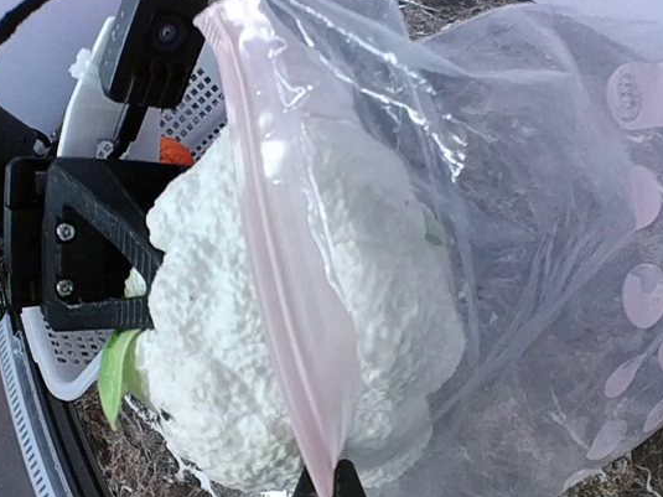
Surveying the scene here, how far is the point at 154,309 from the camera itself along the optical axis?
0.099 meters

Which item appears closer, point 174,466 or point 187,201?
point 187,201

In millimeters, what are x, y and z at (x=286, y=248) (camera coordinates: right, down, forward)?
(-9, 0, 84)

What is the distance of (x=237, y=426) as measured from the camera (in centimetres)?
8.9

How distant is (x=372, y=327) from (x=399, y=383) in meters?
0.016

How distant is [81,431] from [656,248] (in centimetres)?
56.6

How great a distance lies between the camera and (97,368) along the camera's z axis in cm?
26.6

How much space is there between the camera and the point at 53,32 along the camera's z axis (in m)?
0.578

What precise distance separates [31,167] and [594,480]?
1.207 ft

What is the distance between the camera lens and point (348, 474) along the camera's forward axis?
0.081 meters

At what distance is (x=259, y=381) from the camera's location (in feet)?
0.294

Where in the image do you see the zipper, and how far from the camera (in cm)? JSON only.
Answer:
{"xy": [267, 249], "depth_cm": 8.4}

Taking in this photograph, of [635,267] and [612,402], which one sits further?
[635,267]

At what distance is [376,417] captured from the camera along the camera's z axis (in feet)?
0.290

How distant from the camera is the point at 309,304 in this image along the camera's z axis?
3.25 inches

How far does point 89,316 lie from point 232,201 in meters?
0.072

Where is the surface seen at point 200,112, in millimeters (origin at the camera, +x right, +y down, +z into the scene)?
(-153, -160, 464)

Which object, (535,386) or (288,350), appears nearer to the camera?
(288,350)

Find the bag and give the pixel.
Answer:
(564, 273)
